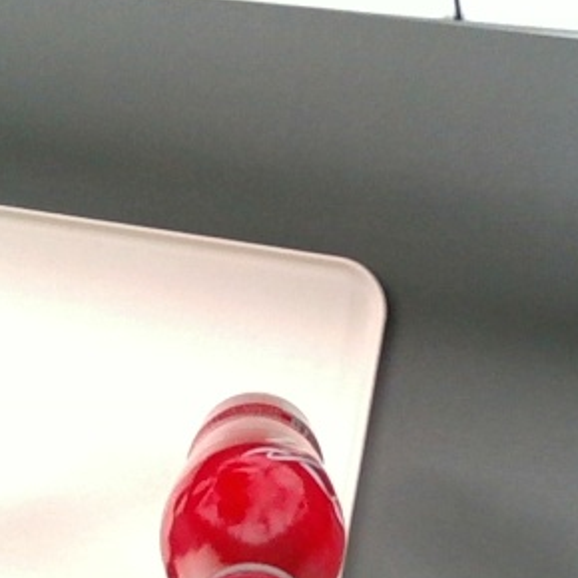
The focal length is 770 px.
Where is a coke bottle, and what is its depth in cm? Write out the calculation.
Position in the image: (254, 527)
Endpoints: (166, 569), (339, 569)
Apparent span = 339 - 166 = 173 px
Actual span ≈ 4.3 cm
Distance from the camera = focal length · actual span / apparent span = 770 · 4.3 / 173 = 19.1 cm
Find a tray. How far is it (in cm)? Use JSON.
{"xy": [24, 367], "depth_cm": 51.9}
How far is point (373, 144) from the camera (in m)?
0.501
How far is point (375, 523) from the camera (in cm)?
49.6
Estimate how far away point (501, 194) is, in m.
0.493
